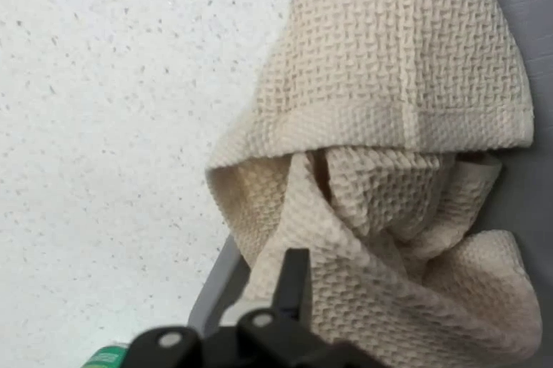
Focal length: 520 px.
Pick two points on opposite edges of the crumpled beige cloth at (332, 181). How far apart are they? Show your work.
Physical span ~ 13.5 cm
Opposite edges: (208, 186), (499, 175)
Span in the image = sqrt((499 - 208)**2 + (186 - 175)**2) = 291 px
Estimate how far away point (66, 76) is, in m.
0.29
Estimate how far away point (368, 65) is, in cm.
20.0
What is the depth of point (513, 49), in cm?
22.1
